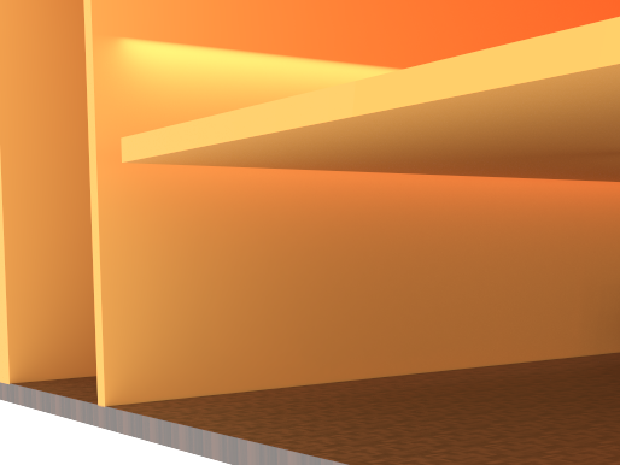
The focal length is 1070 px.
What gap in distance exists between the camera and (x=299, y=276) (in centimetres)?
869

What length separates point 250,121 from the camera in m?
6.01

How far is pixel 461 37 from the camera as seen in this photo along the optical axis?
32.0ft

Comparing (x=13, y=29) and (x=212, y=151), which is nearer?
(x=212, y=151)

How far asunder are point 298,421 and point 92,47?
3.07 meters

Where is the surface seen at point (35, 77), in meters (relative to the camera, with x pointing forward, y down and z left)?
(9.61, -1.35, 2.40)

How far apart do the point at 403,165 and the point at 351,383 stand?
191 cm

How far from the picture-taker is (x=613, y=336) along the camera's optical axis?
1086 cm

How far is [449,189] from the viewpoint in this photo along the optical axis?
9.64m

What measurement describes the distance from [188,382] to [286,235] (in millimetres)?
1439

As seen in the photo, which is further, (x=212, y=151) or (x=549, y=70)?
(x=212, y=151)

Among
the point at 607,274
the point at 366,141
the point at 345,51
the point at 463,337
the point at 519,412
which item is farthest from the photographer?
the point at 607,274

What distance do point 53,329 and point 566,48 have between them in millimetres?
6573

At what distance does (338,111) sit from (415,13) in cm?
441

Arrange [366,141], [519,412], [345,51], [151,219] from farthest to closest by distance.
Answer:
[345,51], [151,219], [519,412], [366,141]

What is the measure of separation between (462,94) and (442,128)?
45.9 inches

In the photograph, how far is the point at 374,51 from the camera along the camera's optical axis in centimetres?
920

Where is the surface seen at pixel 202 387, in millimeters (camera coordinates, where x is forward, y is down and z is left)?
(8146, 1186, 827)

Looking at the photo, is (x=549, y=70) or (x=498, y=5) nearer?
(x=549, y=70)

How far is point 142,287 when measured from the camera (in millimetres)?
7903

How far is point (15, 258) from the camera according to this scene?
943 cm

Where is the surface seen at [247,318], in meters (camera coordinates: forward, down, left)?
(8.40, 0.68, 0.49)

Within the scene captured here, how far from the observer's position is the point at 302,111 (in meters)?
5.59
